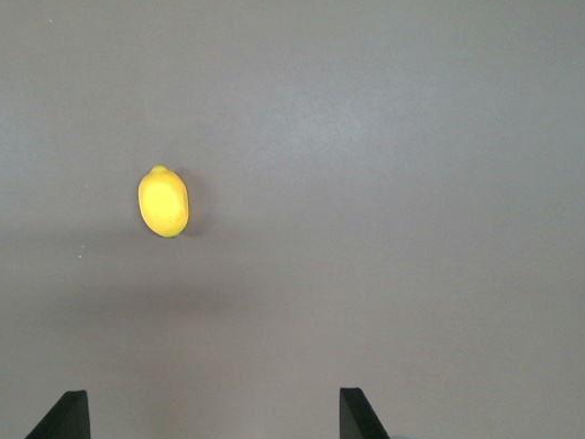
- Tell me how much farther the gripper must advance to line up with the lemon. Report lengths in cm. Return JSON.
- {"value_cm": 36.8}
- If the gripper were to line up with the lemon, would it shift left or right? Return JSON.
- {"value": "left"}
